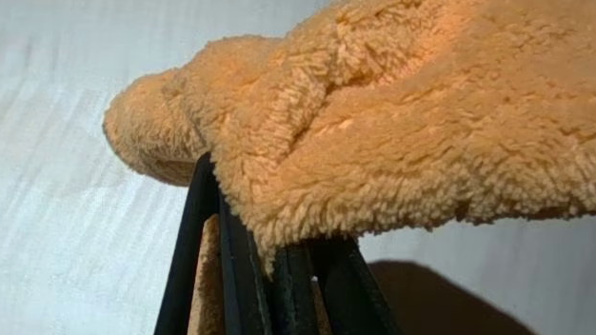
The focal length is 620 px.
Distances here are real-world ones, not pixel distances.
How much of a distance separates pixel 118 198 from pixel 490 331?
0.742 feet

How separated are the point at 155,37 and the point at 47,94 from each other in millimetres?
85

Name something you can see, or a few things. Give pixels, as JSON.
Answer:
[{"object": "cloth", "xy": [484, 105]}]

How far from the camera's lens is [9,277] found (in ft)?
1.179

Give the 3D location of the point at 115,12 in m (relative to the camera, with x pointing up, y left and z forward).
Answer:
(0.110, 0.130, 0.426)

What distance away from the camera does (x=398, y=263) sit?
0.350m

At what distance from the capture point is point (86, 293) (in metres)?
0.353

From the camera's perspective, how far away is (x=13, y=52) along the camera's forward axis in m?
0.420

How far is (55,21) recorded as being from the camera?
428 mm

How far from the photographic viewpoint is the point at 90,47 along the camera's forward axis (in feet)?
1.370

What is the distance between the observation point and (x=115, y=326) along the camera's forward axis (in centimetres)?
34.5

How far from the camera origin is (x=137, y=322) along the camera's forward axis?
344mm

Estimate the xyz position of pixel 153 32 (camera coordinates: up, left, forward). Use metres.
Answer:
(0.093, 0.100, 0.418)

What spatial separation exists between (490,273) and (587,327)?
0.052 m

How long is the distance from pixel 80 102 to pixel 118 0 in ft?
0.272
